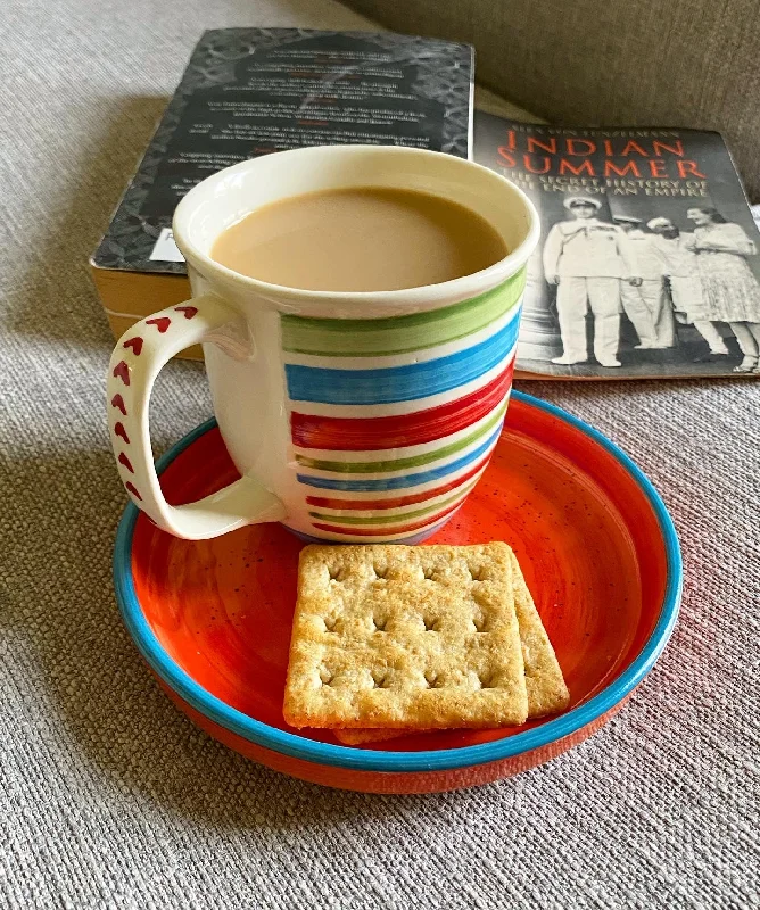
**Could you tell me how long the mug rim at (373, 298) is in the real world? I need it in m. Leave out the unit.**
0.086

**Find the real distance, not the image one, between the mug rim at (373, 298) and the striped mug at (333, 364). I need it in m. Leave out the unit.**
0.023

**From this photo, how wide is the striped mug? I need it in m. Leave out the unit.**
0.107

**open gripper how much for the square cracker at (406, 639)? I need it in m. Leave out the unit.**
0.057

